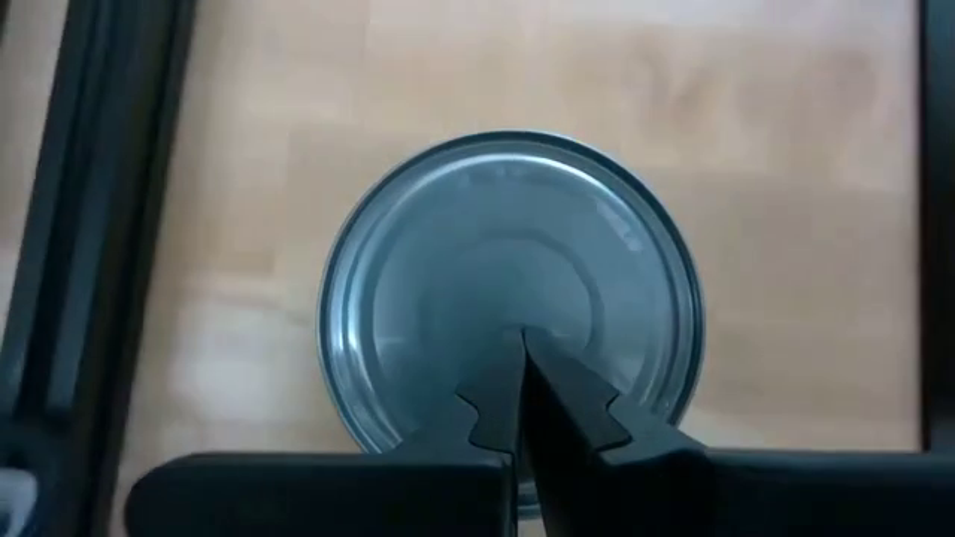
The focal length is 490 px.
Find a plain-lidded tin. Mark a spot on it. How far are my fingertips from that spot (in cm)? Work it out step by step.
Where the fingertips would meet: pixel (525, 357), depth ≈ 11.0 cm
Plain-lidded tin: pixel (509, 236), depth ≈ 12.4 cm
Ahead = object depth − fingertip depth = 12.4 − 11.0 = 1.4 cm
Right of the fingertips ≈ -0.3 cm
Down from the fingertips ≈ -2.8 cm
Distance = √(ahead² + right² + down²) = √(1.4² + (-0.3)² + (-2.8)²) = 3.1 cm
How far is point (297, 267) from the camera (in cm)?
13.0
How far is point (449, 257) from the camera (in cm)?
12.3
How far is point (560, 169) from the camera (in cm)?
12.4
